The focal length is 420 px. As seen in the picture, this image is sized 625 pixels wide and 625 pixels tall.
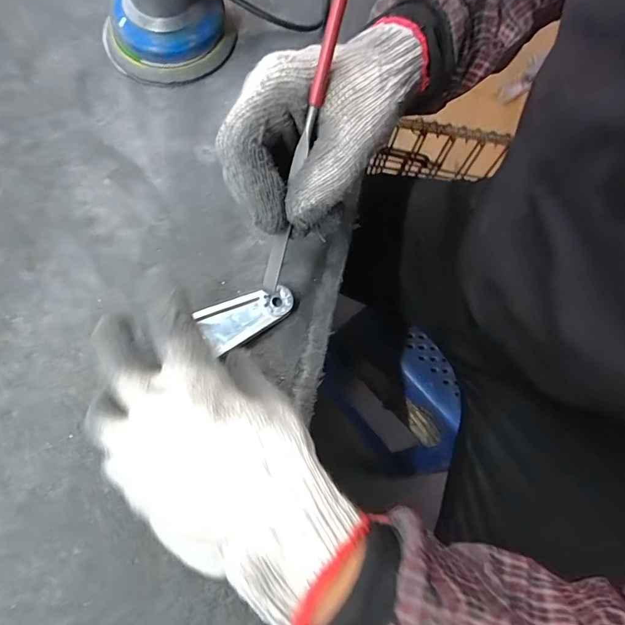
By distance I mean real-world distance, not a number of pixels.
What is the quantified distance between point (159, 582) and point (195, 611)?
2.9 centimetres

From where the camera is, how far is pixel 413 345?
0.60 m

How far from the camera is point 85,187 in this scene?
1.098ft

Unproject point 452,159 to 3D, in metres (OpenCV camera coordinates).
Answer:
(0.258, -0.288, 0.851)

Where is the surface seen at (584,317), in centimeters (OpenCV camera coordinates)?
(18.2, 0.5, 30.8)

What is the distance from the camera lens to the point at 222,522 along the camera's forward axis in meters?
0.19

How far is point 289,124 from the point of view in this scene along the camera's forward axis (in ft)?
0.77

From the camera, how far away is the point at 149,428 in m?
0.21

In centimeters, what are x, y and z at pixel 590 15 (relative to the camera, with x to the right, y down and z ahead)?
(14.6, -15.8, 25.2)

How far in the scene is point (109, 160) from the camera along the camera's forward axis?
344mm

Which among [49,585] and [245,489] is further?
[49,585]

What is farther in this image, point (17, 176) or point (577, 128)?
point (17, 176)

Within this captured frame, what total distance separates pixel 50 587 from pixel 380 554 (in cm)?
21.6

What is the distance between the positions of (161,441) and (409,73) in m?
0.26

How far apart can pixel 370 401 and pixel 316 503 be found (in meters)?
0.79

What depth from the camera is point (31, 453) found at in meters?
0.26

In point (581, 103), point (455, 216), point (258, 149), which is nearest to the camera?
point (258, 149)

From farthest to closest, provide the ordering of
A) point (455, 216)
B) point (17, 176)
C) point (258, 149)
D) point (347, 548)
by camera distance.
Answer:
point (455, 216)
point (17, 176)
point (258, 149)
point (347, 548)

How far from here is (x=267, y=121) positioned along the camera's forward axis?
0.736 feet

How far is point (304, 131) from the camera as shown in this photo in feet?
0.79

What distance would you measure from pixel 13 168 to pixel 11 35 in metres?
0.14

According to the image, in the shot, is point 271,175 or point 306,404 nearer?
point 271,175

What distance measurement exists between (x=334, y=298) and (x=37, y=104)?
0.31 meters
